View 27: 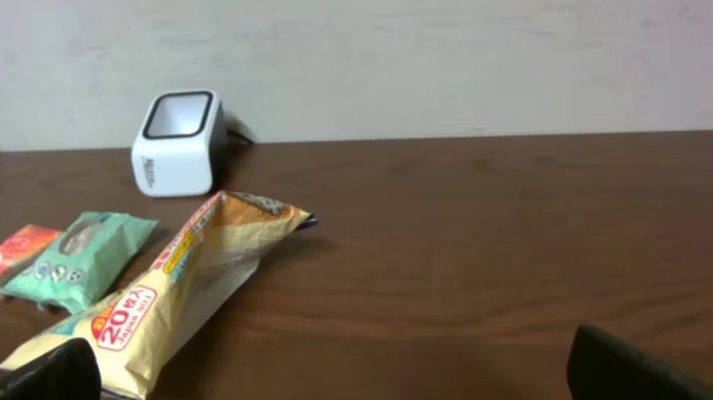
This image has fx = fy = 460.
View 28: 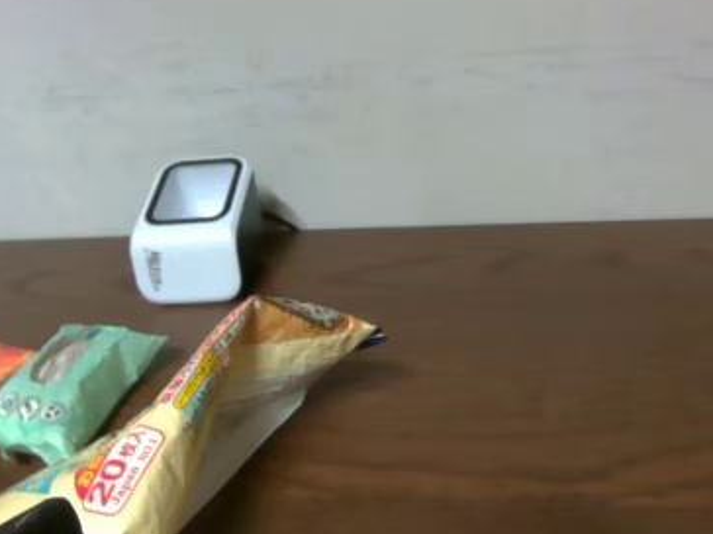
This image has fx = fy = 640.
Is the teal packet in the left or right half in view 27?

Left.

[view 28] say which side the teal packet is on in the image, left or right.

Left.

